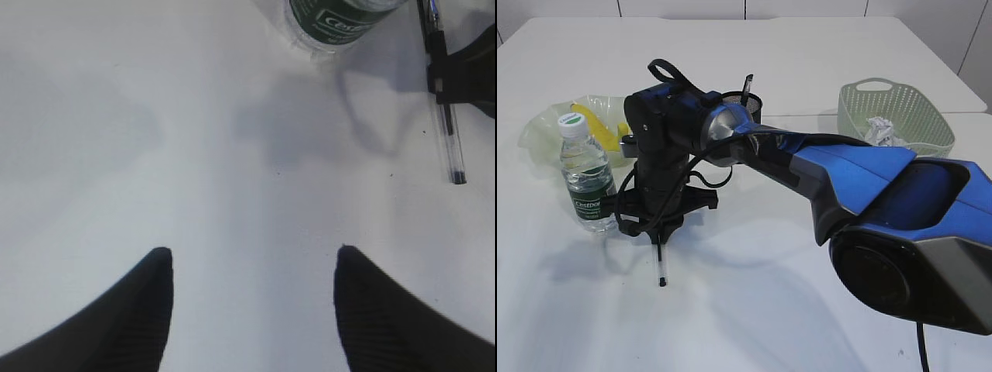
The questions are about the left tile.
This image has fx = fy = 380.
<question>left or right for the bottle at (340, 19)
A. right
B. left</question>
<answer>A. right</answer>
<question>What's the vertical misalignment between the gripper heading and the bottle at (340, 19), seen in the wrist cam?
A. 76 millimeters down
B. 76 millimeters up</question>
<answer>B. 76 millimeters up</answer>
